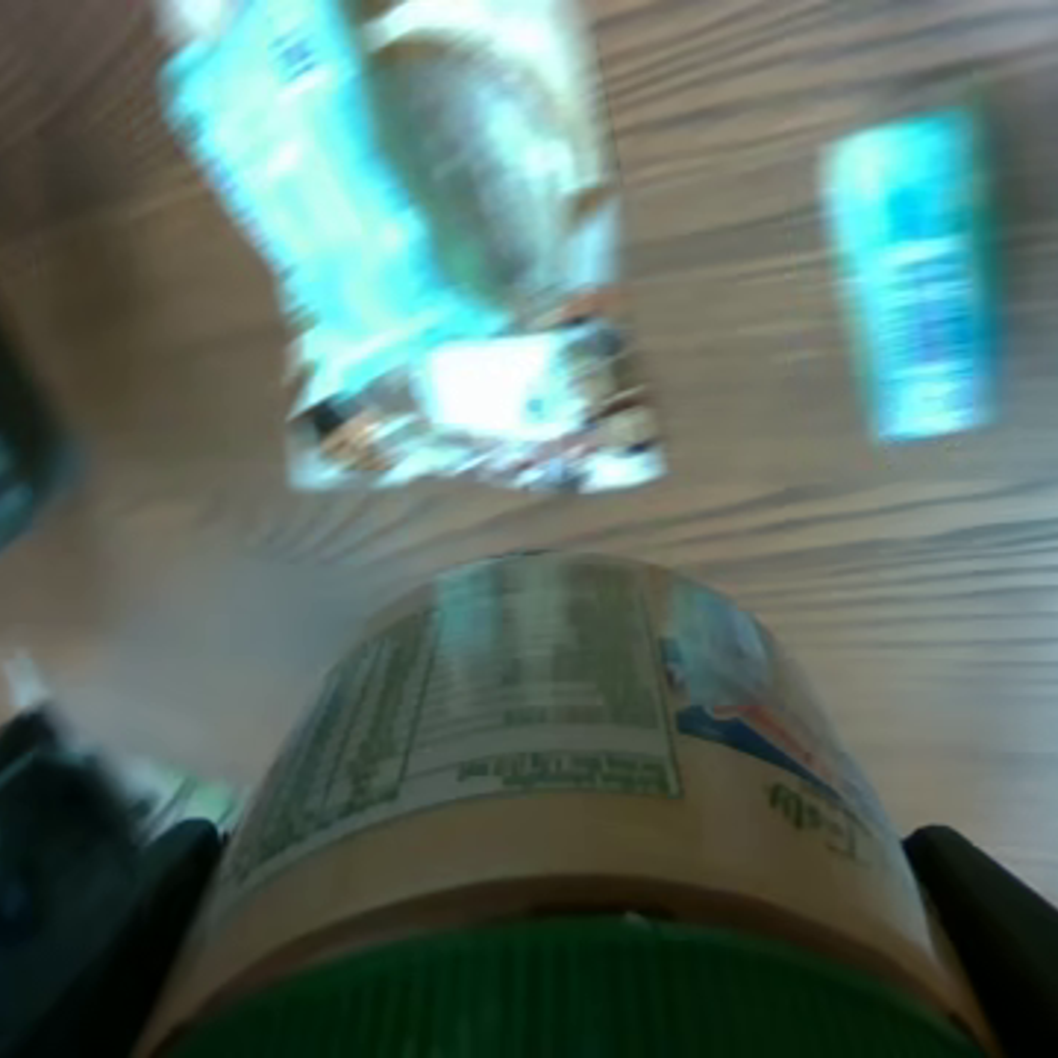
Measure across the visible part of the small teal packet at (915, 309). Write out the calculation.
Real size ≈ 7.4 cm
Opposite edges: (896, 122), (929, 435)
Size in the image = √((929 − 896)² + (435 − 122)²) = 315 px
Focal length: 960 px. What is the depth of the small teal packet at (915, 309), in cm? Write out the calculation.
Distance from the camera = focal length × real size ÷ size in the image = 960 × 7.4 ÷ 315 = 22.6 cm
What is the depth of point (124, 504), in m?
0.596
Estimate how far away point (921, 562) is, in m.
0.315
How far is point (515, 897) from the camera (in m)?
0.063
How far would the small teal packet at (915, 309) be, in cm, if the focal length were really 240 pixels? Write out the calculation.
Distance from the camera = focal length × real size ÷ size in the image = 240 × 7.4 ÷ 315 = 5.6 cm
